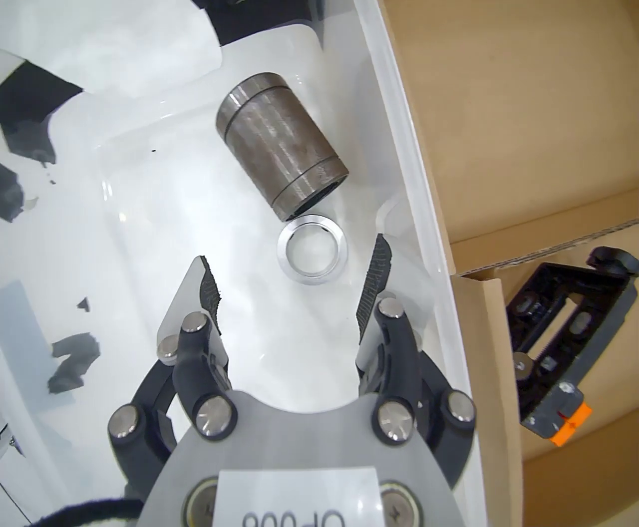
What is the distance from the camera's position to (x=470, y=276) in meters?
0.124

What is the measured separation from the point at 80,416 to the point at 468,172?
1.258 feet

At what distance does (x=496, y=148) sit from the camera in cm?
16.7

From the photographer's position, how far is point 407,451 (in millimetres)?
52

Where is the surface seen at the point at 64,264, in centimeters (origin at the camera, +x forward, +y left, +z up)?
(18.4, 20.0, -0.8)

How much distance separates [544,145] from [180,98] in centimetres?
27.5

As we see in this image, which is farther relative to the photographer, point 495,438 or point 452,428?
point 495,438

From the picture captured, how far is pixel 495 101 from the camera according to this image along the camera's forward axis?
164mm

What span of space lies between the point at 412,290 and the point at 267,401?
166mm

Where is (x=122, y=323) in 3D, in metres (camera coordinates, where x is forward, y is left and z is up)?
(0.188, 0.153, -0.055)

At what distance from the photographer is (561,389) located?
0.400 ft

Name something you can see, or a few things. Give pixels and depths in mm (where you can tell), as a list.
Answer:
- clear tray (407, 149)
- dark metal cylinder (280, 166): 125 mm
- small silver ring (313, 248)

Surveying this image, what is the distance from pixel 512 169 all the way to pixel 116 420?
25.5 cm

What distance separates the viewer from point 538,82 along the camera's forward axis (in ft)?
0.530

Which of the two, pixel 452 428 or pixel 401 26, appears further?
pixel 401 26

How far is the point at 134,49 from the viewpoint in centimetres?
16.8

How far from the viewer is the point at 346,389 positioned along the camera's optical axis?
190mm

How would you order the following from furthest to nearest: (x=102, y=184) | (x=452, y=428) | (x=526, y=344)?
(x=102, y=184) → (x=526, y=344) → (x=452, y=428)
